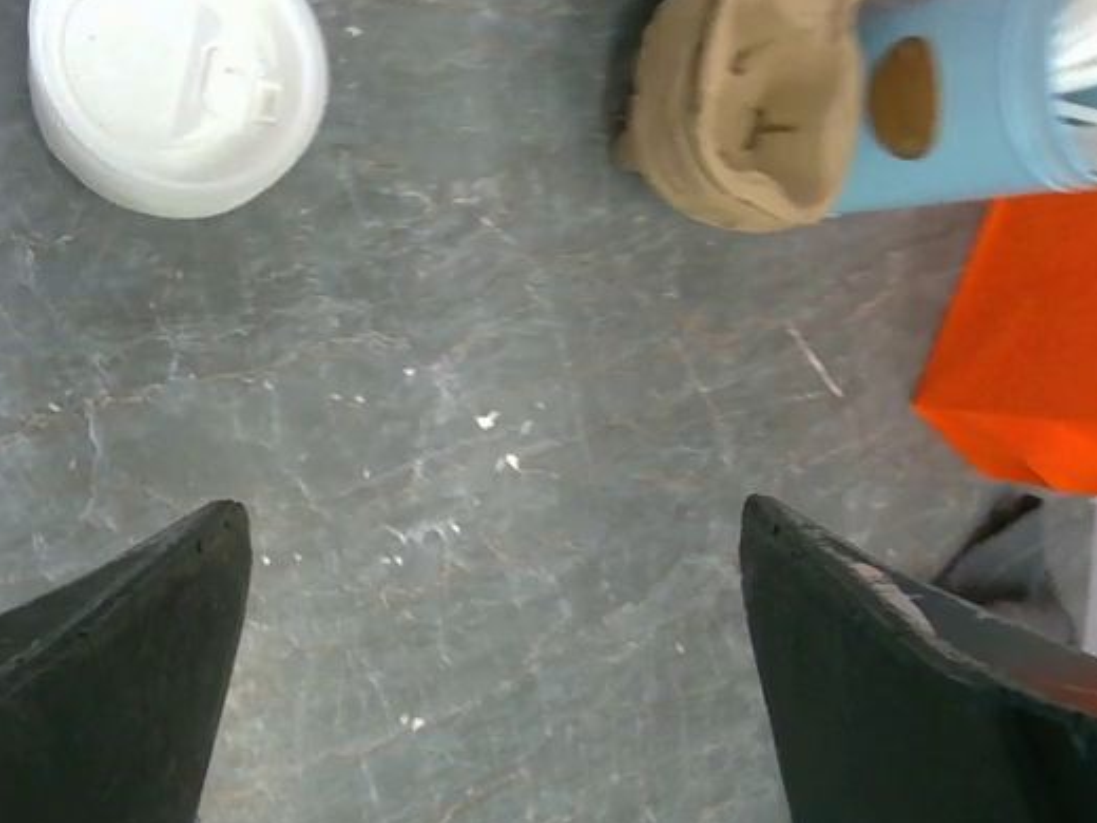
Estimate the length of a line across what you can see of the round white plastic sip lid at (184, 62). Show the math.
Real size: about 9.2 cm
Endpoints: (30, 62), (325, 62)
Size in the image = 325 - 30 = 295 px
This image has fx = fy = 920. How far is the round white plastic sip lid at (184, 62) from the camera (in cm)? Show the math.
Depth = focal length * real size / size in the image = 920 * 9.2 / 295 = 28.7 cm
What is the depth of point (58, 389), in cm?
33.0
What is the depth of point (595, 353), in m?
0.46
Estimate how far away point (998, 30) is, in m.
0.40
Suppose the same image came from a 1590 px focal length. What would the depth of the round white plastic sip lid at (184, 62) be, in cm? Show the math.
Depth = focal length * real size / size in the image = 1590 * 9.2 / 295 = 49.6 cm
